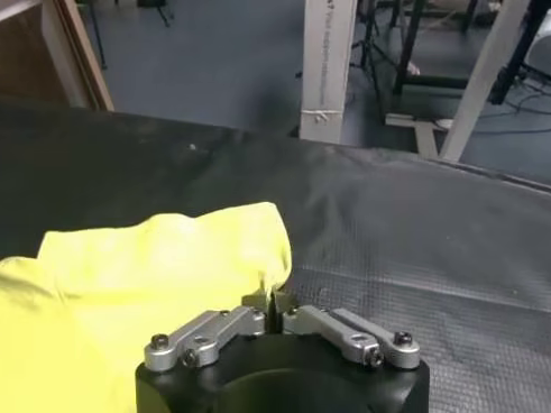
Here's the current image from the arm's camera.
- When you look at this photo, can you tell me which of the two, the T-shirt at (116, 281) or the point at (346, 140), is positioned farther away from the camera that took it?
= point at (346, 140)
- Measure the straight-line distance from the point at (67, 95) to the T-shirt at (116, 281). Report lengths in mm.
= 1023
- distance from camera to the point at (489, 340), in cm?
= 21.5
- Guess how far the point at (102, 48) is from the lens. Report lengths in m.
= 2.533
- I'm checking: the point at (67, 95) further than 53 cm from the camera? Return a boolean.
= True
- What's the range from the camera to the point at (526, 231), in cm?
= 27.3
